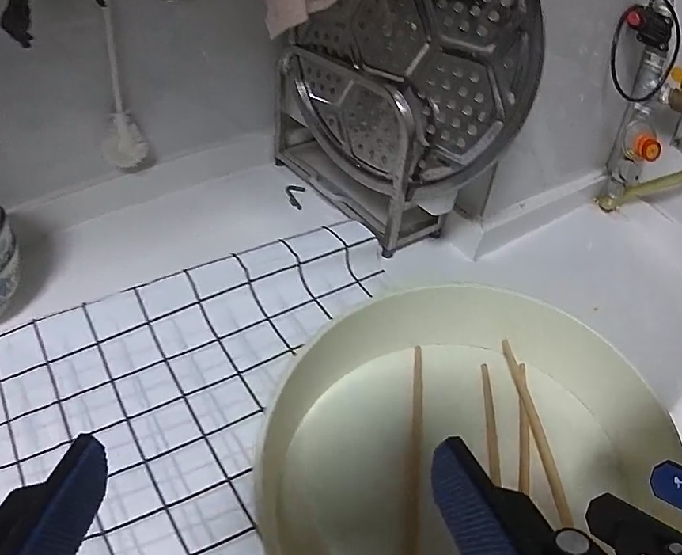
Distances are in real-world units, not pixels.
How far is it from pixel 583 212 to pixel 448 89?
0.351 meters

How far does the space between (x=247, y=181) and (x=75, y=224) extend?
0.690 feet

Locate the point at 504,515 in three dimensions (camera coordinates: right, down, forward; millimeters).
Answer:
(33, 45, 82)

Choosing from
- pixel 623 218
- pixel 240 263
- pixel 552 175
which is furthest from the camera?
pixel 623 218

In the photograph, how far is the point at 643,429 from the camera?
29.7 cm

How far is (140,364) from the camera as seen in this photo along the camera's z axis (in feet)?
1.174

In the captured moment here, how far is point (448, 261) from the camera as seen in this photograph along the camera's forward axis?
0.497m

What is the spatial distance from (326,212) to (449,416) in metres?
0.284

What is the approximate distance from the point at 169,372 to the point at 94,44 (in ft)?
1.065

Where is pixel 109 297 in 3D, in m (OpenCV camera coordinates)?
(-0.193, 0.015, 0.372)

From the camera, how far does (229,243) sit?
48.3 centimetres

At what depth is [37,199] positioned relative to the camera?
444 mm

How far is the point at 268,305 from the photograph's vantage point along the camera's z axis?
41.8 centimetres

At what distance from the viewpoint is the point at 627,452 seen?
308mm

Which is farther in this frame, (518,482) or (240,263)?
(240,263)

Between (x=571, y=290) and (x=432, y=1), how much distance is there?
32.3 centimetres

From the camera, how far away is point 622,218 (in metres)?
0.623

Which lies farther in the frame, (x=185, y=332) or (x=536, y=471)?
(x=185, y=332)

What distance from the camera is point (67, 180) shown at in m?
0.457

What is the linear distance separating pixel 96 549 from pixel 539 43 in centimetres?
45.6

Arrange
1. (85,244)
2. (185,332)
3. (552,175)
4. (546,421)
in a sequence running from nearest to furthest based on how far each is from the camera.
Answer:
1. (546,421)
2. (185,332)
3. (85,244)
4. (552,175)

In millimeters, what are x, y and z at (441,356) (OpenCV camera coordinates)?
(78, 60, 367)

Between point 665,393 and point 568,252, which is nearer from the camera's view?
point 665,393
